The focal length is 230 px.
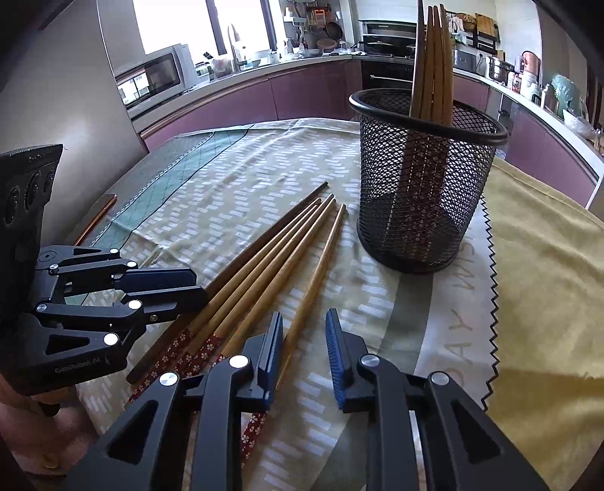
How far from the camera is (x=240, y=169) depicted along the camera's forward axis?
25.9cm

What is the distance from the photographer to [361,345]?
0.303ft

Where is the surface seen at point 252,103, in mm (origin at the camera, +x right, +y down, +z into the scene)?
(-240, -746, 890)

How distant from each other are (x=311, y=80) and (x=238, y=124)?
0.806 meters

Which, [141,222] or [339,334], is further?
[141,222]

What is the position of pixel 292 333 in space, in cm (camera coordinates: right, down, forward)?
(-0.6, 4.1, 12.7)

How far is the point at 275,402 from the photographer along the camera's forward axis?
106mm

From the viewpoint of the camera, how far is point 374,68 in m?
1.558

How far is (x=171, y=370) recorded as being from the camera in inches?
4.63

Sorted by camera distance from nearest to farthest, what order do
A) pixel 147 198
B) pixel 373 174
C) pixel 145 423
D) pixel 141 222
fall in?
pixel 145 423, pixel 373 174, pixel 141 222, pixel 147 198

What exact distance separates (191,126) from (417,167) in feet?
2.863

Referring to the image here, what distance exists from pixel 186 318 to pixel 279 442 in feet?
0.324

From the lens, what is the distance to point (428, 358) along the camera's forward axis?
0.104m

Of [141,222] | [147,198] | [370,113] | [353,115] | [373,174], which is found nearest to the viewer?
[370,113]

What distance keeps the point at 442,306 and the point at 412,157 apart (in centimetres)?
8.9

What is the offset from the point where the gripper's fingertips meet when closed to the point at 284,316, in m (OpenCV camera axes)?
(-0.012, -0.003, 0.008)

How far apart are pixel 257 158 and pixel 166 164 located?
200mm

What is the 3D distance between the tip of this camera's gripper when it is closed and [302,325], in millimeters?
3

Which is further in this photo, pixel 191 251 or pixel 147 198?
pixel 147 198

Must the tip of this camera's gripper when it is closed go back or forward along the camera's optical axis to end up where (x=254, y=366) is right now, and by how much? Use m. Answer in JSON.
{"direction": "back", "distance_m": 0.047}

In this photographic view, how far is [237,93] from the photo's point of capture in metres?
0.789

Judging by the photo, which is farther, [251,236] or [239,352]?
[251,236]

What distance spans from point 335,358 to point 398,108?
0.157 metres

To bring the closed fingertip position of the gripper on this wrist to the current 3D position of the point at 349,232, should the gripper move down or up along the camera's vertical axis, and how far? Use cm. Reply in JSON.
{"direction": "up", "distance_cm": 5.8}

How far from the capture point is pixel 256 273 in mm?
155

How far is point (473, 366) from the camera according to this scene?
93 millimetres

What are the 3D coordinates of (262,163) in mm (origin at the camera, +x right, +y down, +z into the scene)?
(-49, -119, 261)
